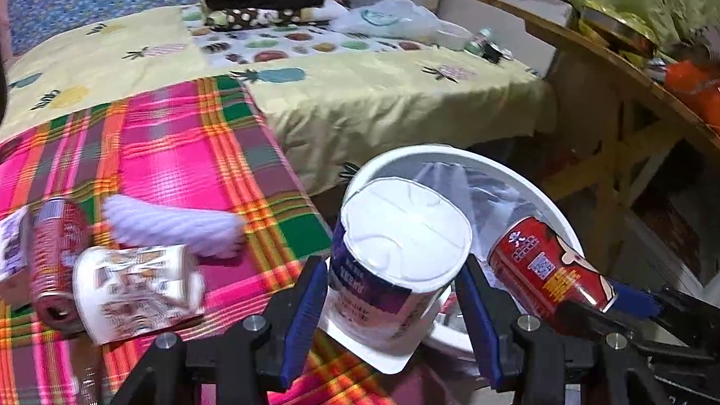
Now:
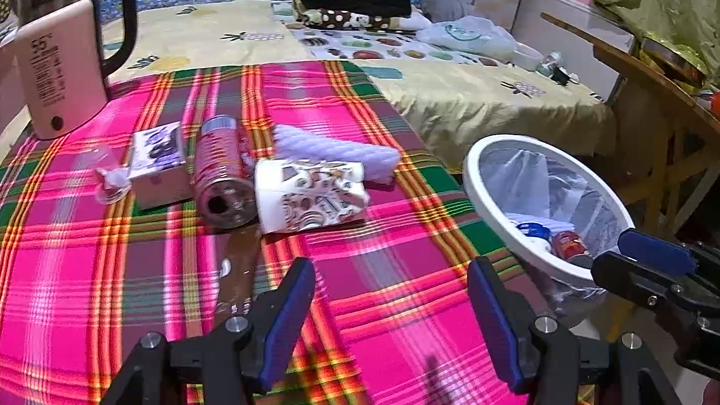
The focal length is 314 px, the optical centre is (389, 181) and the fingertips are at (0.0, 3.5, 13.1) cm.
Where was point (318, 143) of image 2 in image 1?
[147, 217]
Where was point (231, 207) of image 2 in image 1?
[65, 316]
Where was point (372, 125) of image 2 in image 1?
[232, 165]
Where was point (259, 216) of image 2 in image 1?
[87, 327]
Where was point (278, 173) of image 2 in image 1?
[92, 277]
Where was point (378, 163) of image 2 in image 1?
[207, 240]
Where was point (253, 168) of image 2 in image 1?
[73, 272]
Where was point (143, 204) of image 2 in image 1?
[14, 304]
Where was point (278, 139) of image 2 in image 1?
[108, 216]
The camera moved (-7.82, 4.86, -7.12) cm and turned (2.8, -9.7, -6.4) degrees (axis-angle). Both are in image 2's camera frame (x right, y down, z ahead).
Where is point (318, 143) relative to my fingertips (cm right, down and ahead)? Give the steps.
Same point in image 1: (147, 217)
Lens distortion: too large to triangulate
Depth by eye: about 25.6 cm
Right of the camera: about -6.0 cm
Down from the camera: about -3.2 cm
Offset = (right, down, depth) - fingertips = (-6.0, -3.2, 25.6) - (0.0, 3.5, 13.1) = (-6.0, -6.7, 12.5) cm
Between the fingers? no
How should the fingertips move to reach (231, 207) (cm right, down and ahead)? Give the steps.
Same point in image 1: (65, 316)
Lens distortion: too large to triangulate
Depth by eye: about 19.8 cm
Right of the camera: about -11.0 cm
Down from the camera: about 1.8 cm
Offset = (right, down, depth) - fingertips = (-11.0, 1.8, 19.8) - (0.0, 3.5, 13.1) = (-11.0, -1.7, 6.7) cm
Between the fingers? no
